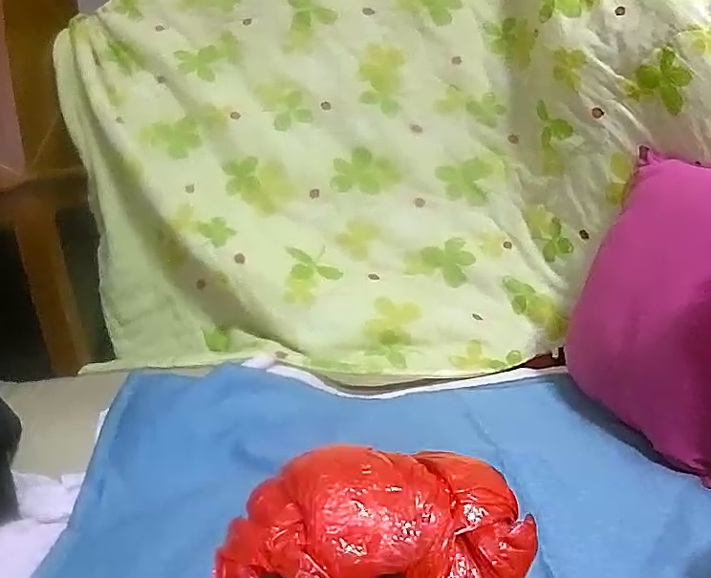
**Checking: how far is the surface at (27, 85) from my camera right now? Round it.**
96 cm

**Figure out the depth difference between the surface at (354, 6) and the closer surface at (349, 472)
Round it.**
95 cm

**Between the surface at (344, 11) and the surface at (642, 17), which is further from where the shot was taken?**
the surface at (344, 11)

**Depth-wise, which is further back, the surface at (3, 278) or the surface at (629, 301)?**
the surface at (3, 278)

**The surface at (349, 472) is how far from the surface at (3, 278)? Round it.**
109 cm

